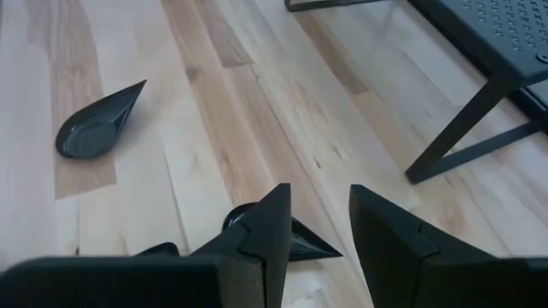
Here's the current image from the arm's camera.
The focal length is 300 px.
How far left/right, up/down and in/out from the fingertips is the pointed plate at x=306, y=239 in mm? Answer in a sentence.
Answer: The fingertips will meet the pointed plate at x=306, y=239 after a gripper-frame move of 1 millimetre to the left, 97 millimetres down and 99 millimetres forward.
